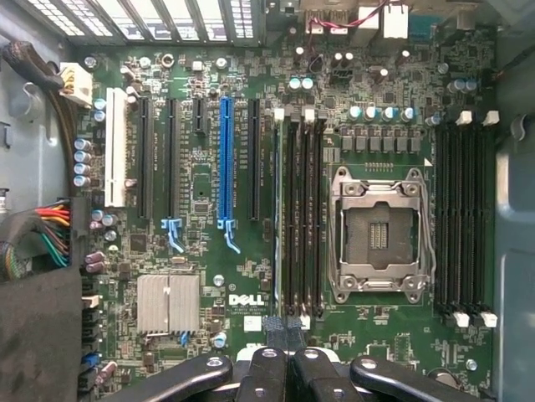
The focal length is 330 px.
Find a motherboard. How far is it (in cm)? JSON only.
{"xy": [303, 177], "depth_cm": 25.1}
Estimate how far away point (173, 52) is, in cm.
25.3
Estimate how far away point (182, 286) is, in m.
0.245
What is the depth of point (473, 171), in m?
0.254
